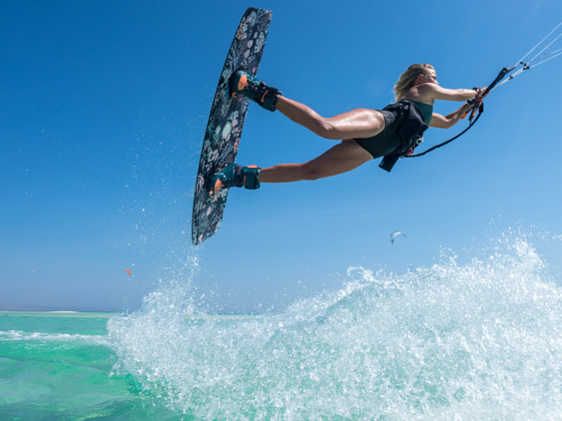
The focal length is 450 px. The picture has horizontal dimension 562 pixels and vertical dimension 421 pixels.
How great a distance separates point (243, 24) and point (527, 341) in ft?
15.9

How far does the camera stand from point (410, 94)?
4.89m

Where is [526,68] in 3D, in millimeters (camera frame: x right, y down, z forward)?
(3045, -1759, 5076)

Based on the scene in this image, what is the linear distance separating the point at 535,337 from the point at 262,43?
4658mm

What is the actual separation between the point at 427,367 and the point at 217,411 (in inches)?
86.9

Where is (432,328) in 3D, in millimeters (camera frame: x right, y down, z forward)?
(1774, 1338, 5168)

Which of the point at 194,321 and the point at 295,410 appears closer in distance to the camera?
the point at 295,410

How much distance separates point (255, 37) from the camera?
5082mm

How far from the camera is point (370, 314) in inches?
219

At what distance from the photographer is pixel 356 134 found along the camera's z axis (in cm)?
421

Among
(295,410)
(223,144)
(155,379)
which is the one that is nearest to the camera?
(295,410)

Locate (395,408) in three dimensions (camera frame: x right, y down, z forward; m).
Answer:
(1.10, 1.82, 4.29)

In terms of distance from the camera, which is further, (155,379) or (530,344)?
(155,379)

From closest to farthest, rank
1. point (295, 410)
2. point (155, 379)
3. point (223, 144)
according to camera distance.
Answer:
point (295, 410) → point (223, 144) → point (155, 379)

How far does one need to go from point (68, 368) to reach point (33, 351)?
3178 millimetres

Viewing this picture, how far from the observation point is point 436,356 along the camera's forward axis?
484 centimetres

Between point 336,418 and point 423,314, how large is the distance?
1.73 m

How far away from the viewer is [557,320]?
515 centimetres

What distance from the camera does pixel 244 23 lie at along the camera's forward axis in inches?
195

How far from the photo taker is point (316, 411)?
4470mm

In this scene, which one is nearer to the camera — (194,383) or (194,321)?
(194,383)

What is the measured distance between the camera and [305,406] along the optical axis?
455 centimetres

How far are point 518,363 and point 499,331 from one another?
366 mm
